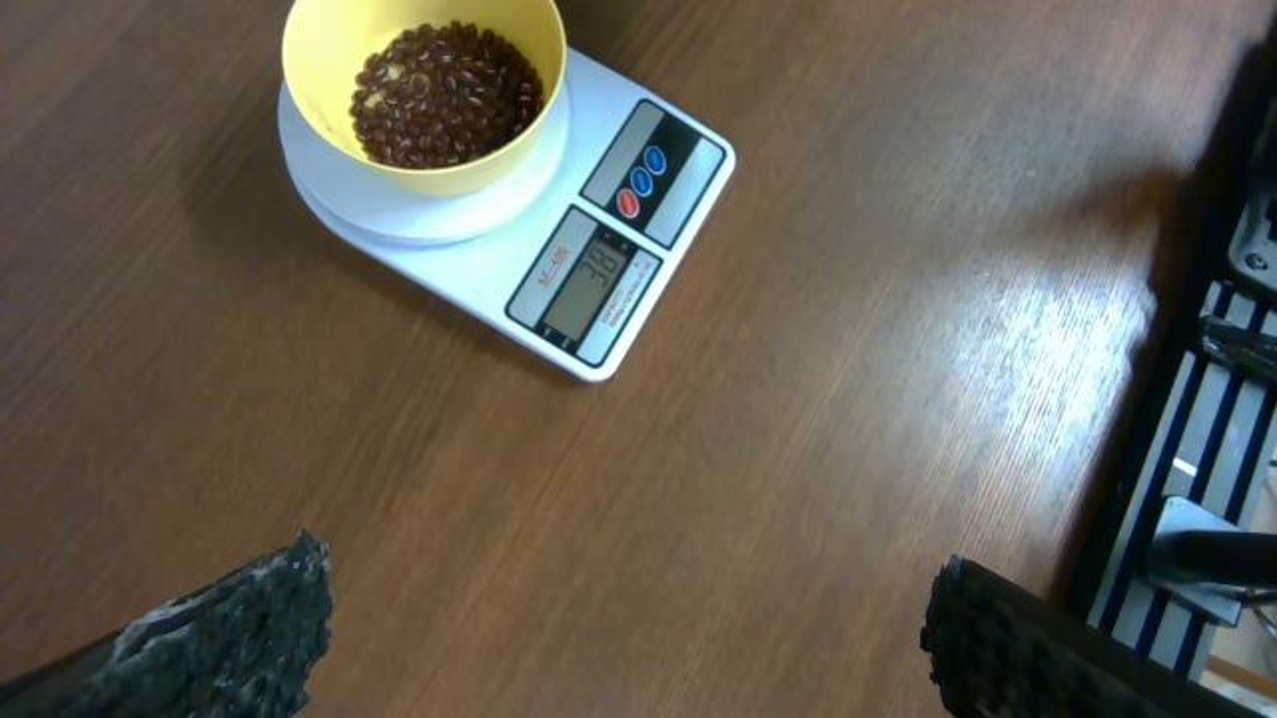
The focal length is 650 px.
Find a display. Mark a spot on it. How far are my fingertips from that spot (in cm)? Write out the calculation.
Where the fingertips would meet: at (632, 589), depth ≈ 9.5 cm
Display: at (587, 288), depth ≈ 32.7 cm
Ahead = object depth - fingertip depth = 32.7 - 9.5 = 23.2 cm
Right of the fingertips ≈ -2.5 cm
Down from the fingertips ≈ -7.0 cm
Straight-line distance = √(ahead² + right² + down²) = √(23.2² + (-2.5)² + (-7.0)²) = 24.4 cm
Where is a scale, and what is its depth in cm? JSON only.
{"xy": [551, 250], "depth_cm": 32.7}
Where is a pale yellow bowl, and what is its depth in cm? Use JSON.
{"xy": [340, 30], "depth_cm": 29.7}
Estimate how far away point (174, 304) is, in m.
0.330
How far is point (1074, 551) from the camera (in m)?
0.337
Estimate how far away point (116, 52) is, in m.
0.358
